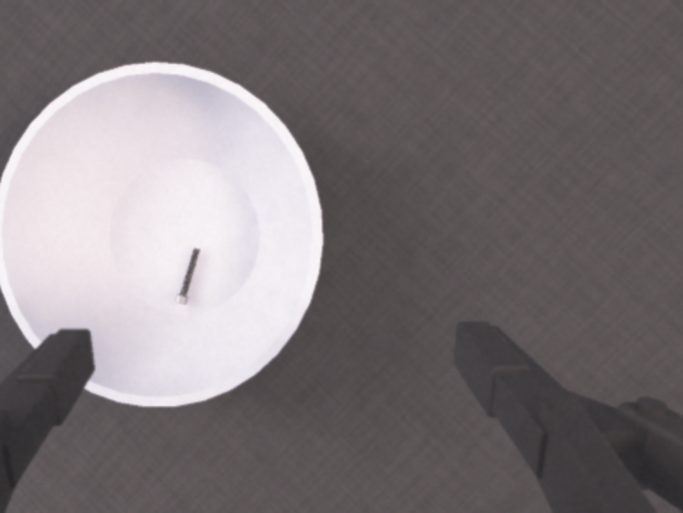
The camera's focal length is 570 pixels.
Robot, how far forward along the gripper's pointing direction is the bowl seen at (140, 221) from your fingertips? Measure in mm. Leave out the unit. 83
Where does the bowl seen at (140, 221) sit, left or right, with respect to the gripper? left
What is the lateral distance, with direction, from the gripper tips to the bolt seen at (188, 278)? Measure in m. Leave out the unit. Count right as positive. -0.031
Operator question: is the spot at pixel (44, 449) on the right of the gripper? No
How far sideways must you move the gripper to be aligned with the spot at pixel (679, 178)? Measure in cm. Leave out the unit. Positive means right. +13.7
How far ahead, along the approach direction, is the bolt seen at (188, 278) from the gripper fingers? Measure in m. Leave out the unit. 0.072
